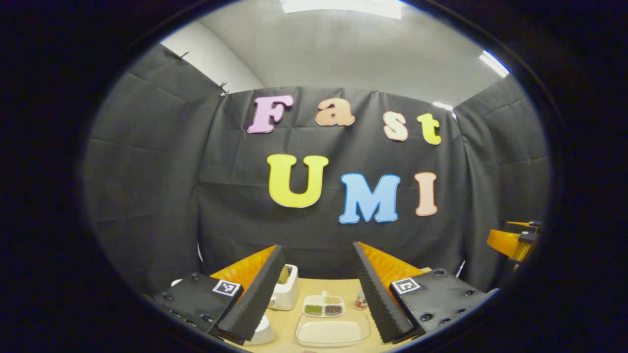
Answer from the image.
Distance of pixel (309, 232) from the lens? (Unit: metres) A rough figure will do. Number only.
0.83
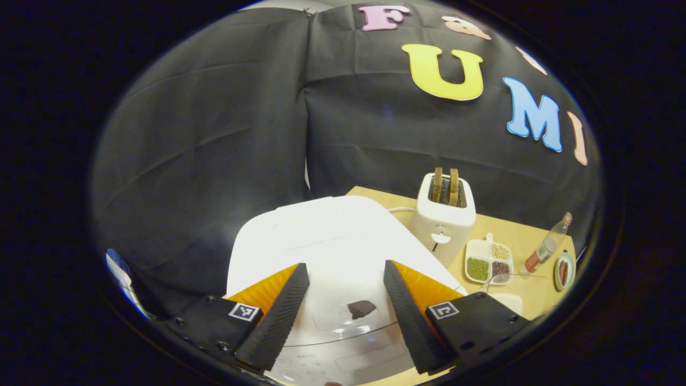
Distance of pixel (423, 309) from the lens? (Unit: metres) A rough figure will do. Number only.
0.07
